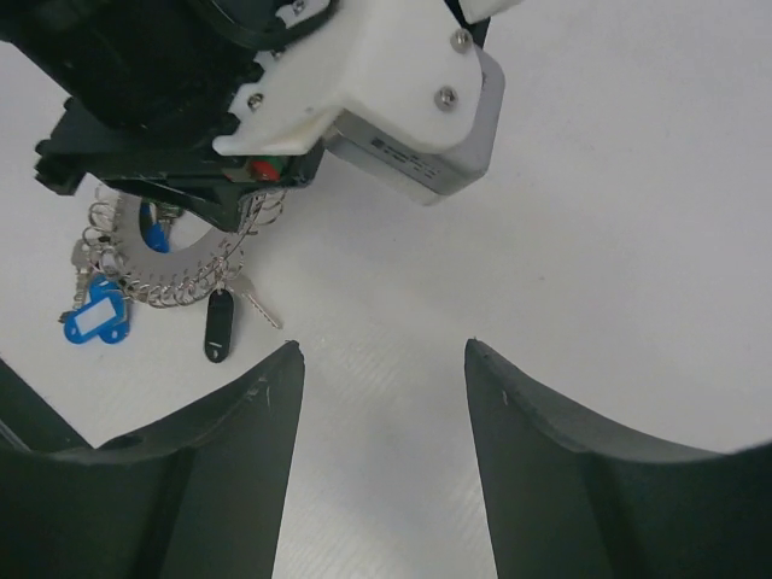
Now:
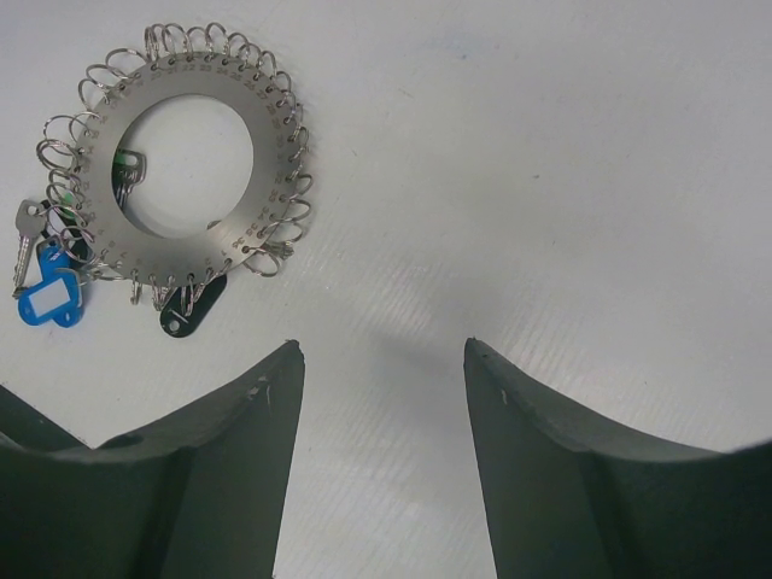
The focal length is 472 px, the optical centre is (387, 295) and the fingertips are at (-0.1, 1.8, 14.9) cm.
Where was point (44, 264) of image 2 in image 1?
[93, 289]
